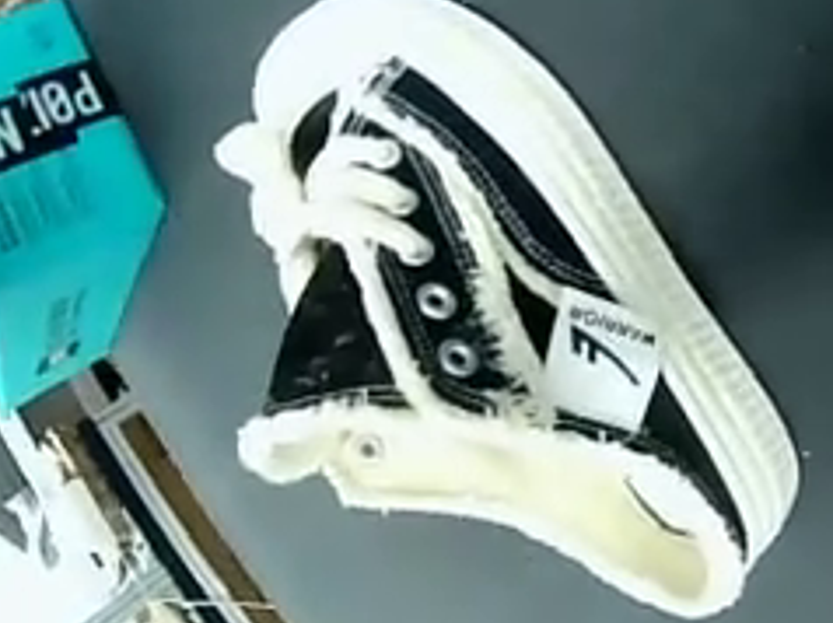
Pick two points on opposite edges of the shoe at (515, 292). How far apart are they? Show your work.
True size: about 14.3 cm
Opposite edges: (443, 511), (577, 109)
Size in pixels = sqrt((577 - 443)^2 + (511 - 109)^2) = 424 px
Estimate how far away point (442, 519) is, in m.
0.418
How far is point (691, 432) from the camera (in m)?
0.218
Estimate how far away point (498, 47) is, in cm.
22.1
